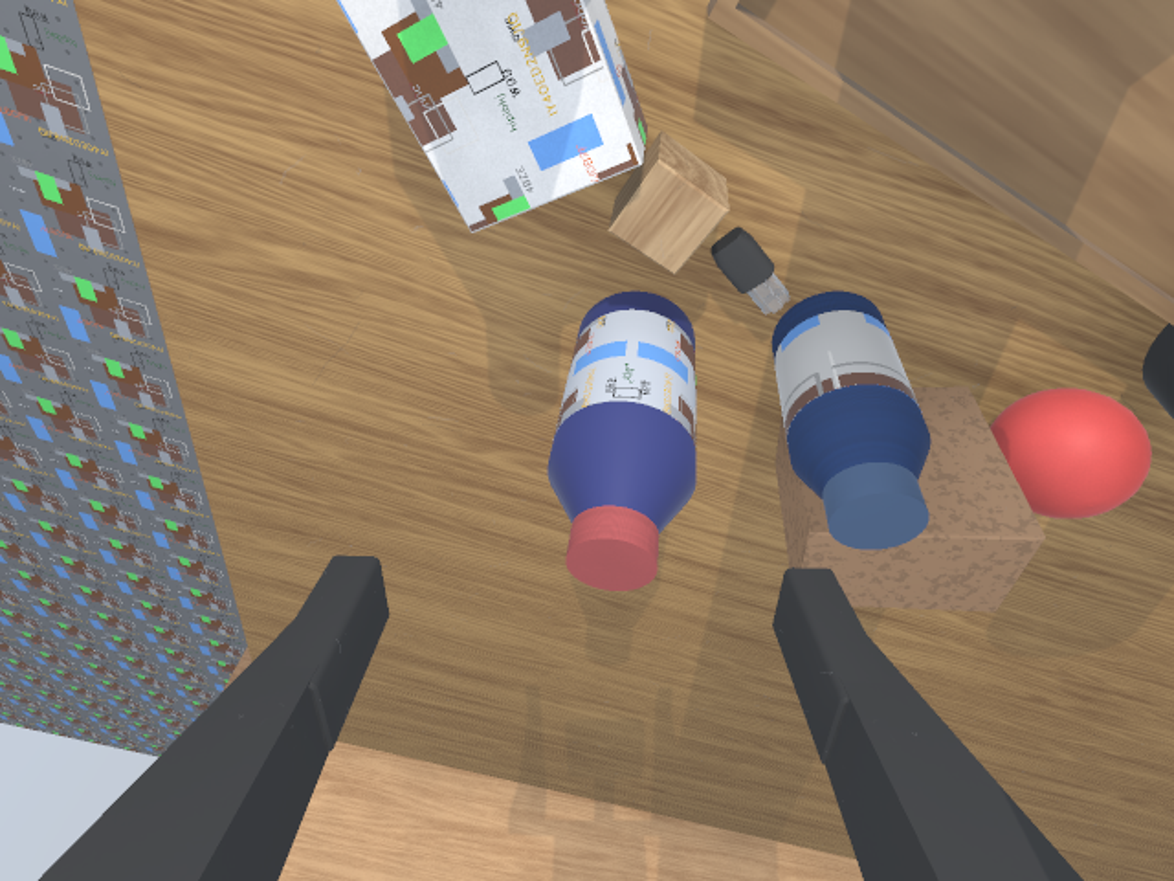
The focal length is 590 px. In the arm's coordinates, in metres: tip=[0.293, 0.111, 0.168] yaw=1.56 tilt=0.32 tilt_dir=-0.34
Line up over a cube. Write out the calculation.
Cube: at (670, 204)
Going straight down, the gripper lands at: (636, 220)
Offset right in the image: about 0.012 m
Offset up in the image: about 0.019 m
Image right, in the arm's axes = (cos(yaw), sin(yaw)) = (cos(1.56), sin(1.56)) = (0.011, 1.000)
Image up, in the arm's axes = (-sin(yaw), cos(yaw)) = (-1.000, 0.011)
Move = offset right * image right + offset up * image up = 0.012 * (0.011, 1.000) + 0.019 * (-1.000, 0.011) = (-0.019, 0.012) m
New position = tip + move = (0.293, 0.111) + (-0.019, 0.012) = (0.274, 0.123) m
Distance to move = sqrt((-0.019)^2 + 0.012^2) = 0.022 m
Lined up already (within 0.02 m)? 0.022 >= 0.02, so no
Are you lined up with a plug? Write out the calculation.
Plug: at (749, 270)
Going straight down, the gripper lands at: (636, 220)
Offset right in the image: about 0.046 m
Offset up in the image: about -0.013 m
Image right, in the arm's axes = (cos(yaw), sin(yaw)) = (cos(1.56), sin(1.56)) = (0.011, 1.000)
Image up, in the arm's axes = (-sin(yaw), cos(yaw)) = (-1.000, 0.011)
Move = offset right * image right + offset up * image up = 0.046 * (0.011, 1.000) + (-0.013) * (-1.000, 0.011) = (0.014, 0.046) m
New position = tip + move = (0.293, 0.111) + (0.014, 0.046) = (0.307, 0.157) m
Distance to move = sqrt(0.014^2 + 0.046^2) = 0.048 m
Lined up (within 0.02 m)? 0.048 >= 0.02, so no
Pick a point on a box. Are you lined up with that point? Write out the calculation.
Box: at (507, 96)
Going straight down, the gripper lands at: (636, 220)
Offset right in the image: about -0.041 m
Offset up in the image: about 0.052 m
Image right, in the arm's axes = (cos(yaw), sin(yaw)) = (cos(1.56), sin(1.56)) = (0.011, 1.000)
Image up, in the arm's axes = (-sin(yaw), cos(yaw)) = (-1.000, 0.011)
Move = offset right * image right + offset up * image up = -0.041 * (0.011, 1.000) + 0.052 * (-1.000, 0.011) = (-0.052, -0.040) m
New position = tip + move = (0.293, 0.111) + (-0.052, -0.040) = (0.241, 0.071) m
Distance to move = sqrt((-0.052)^2 + (-0.040)^2) = 0.066 m
Lined up (within 0.02 m)? 0.066 >= 0.02, so no
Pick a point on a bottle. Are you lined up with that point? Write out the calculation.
Bottle: at (626, 437)
Going straight down, the gripper lands at: (636, 220)
Offset right in the image: about 0.005 m
Offset up in the image: about -0.035 m
Image right, in the arm's axes = (cos(yaw), sin(yaw)) = (cos(1.56), sin(1.56)) = (0.011, 1.000)
Image up, in the arm's axes = (-sin(yaw), cos(yaw)) = (-1.000, 0.011)
Move = offset right * image right + offset up * image up = 0.005 * (0.011, 1.000) + (-0.035) * (-1.000, 0.011) = (0.035, 0.005) m
New position = tip + move = (0.293, 0.111) + (0.035, 0.005) = (0.328, 0.116) m
Distance to move = sqrt(0.035^2 + 0.005^2) = 0.035 m
Lined up (within 0.02 m)? 0.035 >= 0.02, so no
